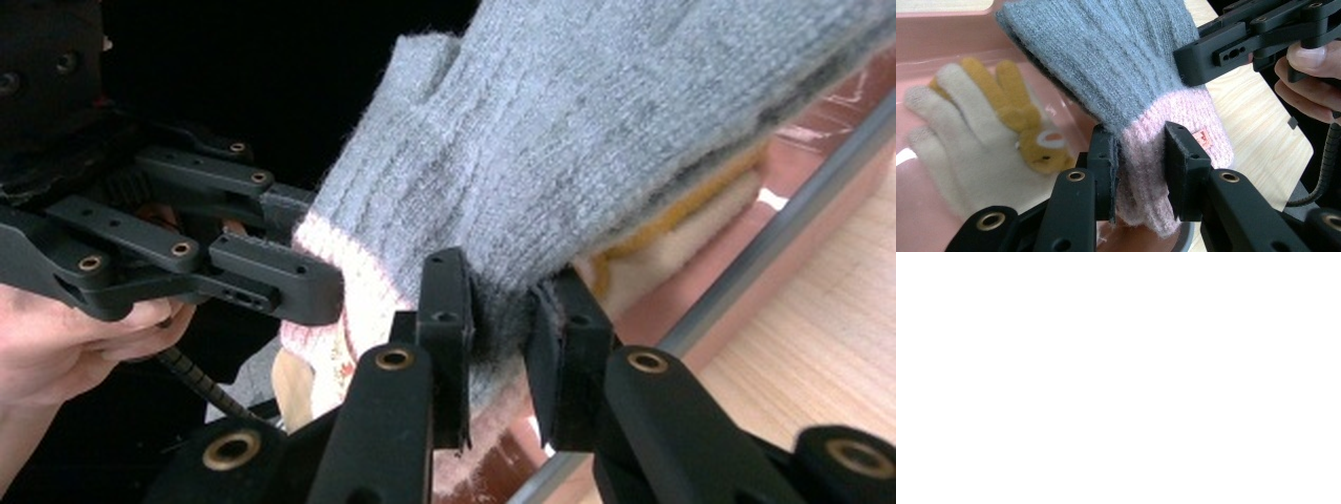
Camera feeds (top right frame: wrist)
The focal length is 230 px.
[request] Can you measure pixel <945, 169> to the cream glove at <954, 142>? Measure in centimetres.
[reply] 2.6 cm
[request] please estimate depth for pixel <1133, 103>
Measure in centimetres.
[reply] 9.0 cm
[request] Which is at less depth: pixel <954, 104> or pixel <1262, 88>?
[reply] pixel <954, 104>
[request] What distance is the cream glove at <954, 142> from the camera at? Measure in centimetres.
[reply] 16.9 cm
